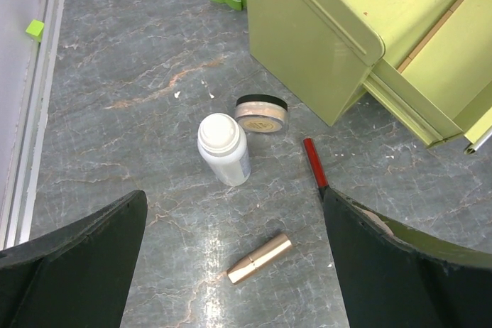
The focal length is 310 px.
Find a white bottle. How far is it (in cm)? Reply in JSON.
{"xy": [223, 149], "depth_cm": 24.5}
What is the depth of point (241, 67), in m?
0.419
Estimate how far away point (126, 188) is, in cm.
39.0
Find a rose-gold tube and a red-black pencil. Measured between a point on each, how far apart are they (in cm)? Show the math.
Rose-gold tube: pixel (260, 258), depth: about 34.2 cm
Red-black pencil: pixel (316, 167), depth: about 36.8 cm
Offset across the image: about 12.2 cm
Depth offset = 36.8 - 34.2 = 2.6 cm
Distance = sqrt(offset across the image^2 + depth offset^2) = sqrt(12.2^2 + 2.6^2) = 12.5 cm
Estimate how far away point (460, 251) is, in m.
0.077
